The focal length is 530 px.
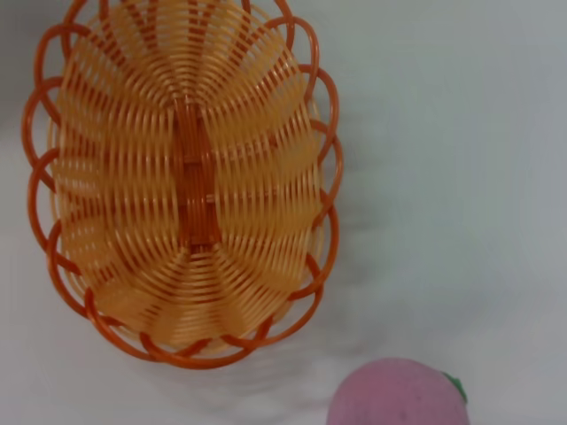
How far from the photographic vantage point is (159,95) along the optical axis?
10.15 inches

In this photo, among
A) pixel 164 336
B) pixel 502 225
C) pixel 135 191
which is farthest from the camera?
pixel 502 225

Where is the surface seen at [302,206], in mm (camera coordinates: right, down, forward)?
(6, -3, 233)

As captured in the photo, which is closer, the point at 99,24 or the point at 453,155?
the point at 99,24

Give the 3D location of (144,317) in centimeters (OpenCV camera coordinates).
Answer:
(-5.6, 4.1, 21.1)

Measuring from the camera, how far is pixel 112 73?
249mm

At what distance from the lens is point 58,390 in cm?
21.9

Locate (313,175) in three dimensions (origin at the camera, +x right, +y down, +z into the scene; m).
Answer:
(0.010, -0.016, 0.230)

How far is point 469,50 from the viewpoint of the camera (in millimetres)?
305

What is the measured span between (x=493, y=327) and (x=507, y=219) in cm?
5.6

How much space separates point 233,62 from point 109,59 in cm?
5.7

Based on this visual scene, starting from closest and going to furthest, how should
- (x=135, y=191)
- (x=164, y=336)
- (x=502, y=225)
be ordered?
(x=164, y=336), (x=135, y=191), (x=502, y=225)

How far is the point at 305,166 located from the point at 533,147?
13.7 centimetres

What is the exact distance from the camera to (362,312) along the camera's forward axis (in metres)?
0.248

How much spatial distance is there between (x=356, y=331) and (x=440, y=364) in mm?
41

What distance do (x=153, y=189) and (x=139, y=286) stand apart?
46 mm

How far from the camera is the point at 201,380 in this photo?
0.228 m

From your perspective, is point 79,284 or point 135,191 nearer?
point 79,284

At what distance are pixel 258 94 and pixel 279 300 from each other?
0.104m

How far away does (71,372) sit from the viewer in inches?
8.74

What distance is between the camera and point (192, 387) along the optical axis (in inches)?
8.93

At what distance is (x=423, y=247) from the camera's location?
0.863 feet

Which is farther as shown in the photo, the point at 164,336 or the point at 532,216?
the point at 532,216
